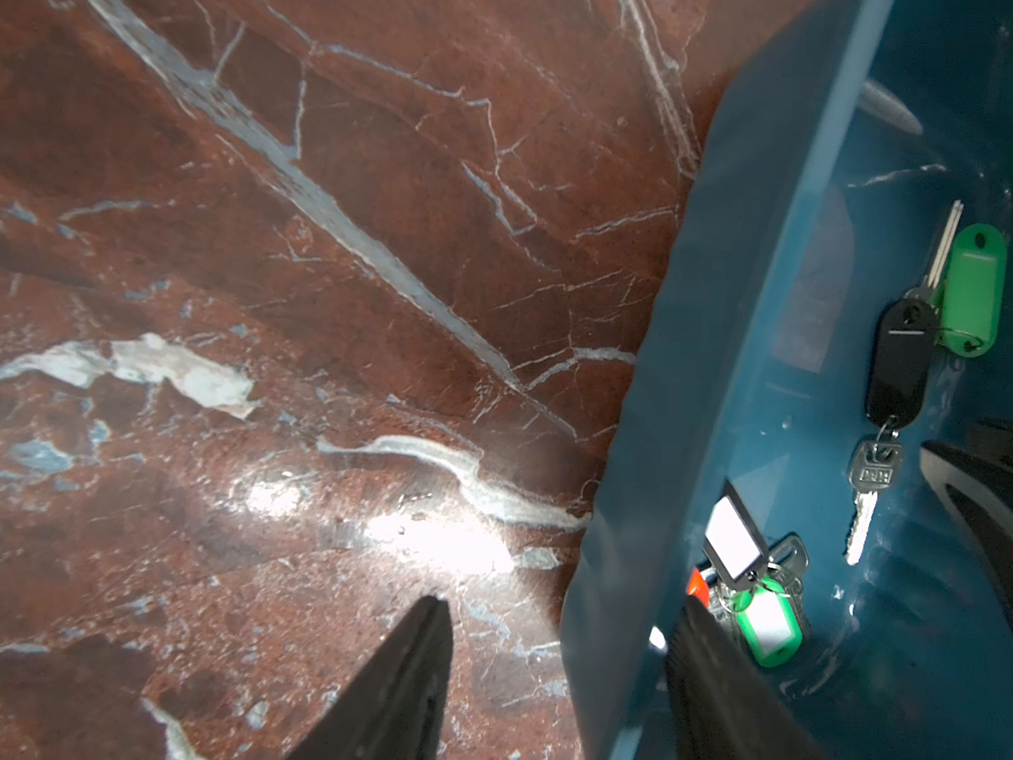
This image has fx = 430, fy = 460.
* **the green-tagged key at (973, 288) ↔ the black-tagged key at (909, 325) distance:** 30 millimeters
* **the green-tagged key at (973, 288) width estimate:** 23 millimeters
* **sensor-to-green-tagged key at (973, 288) distance:** 166 millimeters
